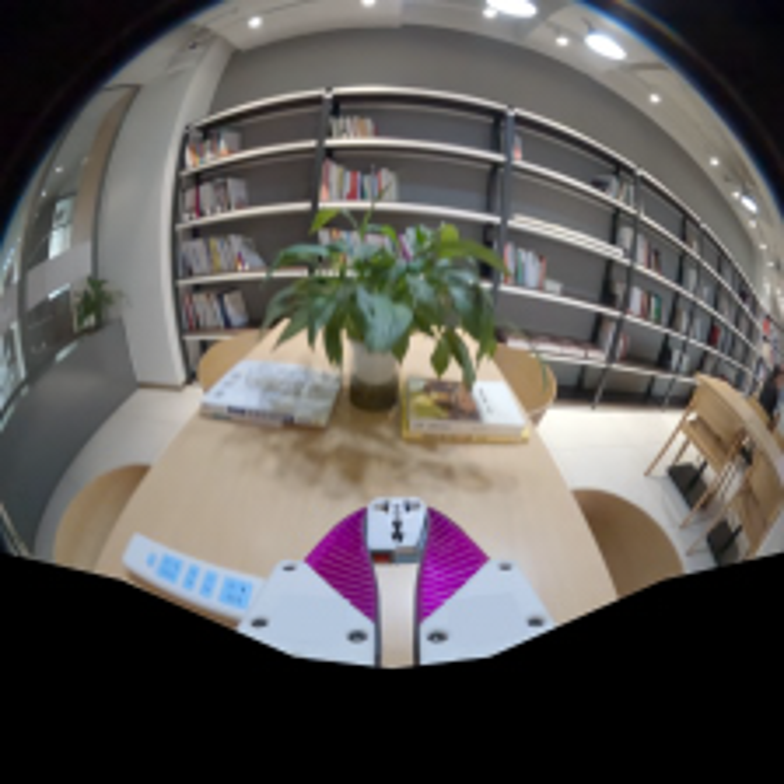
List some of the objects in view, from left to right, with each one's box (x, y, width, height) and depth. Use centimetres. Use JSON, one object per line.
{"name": "white power strip", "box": [122, 536, 140, 87], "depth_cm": 20.9}
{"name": "wooden chair", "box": [196, 332, 66, 60], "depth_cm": 85.6}
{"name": "white book", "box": [200, 360, 143, 67], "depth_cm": 52.9}
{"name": "white book", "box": [200, 182, 17, 35], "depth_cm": 147.4}
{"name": "white book", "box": [224, 290, 24, 39], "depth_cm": 194.9}
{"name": "white book", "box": [228, 178, 20, 32], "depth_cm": 148.3}
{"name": "white book", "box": [406, 374, 122, 64], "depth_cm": 51.9}
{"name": "white power strip", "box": [416, 560, 140, 105], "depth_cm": 7.0}
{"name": "wooden chair", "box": [494, 343, 62, 81], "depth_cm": 86.8}

